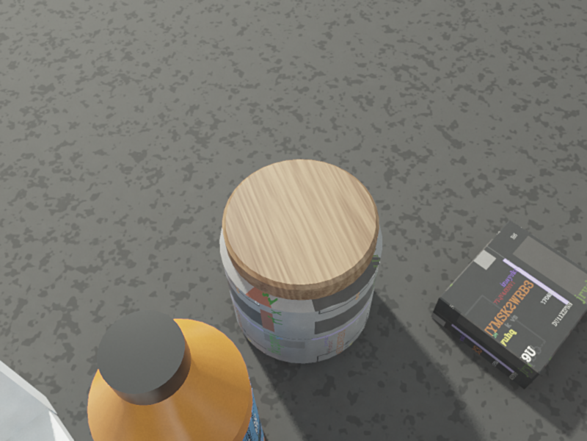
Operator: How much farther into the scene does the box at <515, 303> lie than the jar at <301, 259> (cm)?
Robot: about 6.0 centimeters
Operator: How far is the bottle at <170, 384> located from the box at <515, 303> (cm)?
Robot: about 23.0 centimeters
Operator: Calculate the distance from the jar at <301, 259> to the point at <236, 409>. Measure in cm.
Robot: about 8.3 centimeters
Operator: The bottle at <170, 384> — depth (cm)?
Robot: about 19.2 centimeters
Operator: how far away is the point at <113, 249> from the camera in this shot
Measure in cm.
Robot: about 40.3 centimeters
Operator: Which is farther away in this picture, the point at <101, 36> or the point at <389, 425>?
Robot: the point at <101, 36>
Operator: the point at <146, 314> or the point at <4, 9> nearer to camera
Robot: the point at <146, 314>
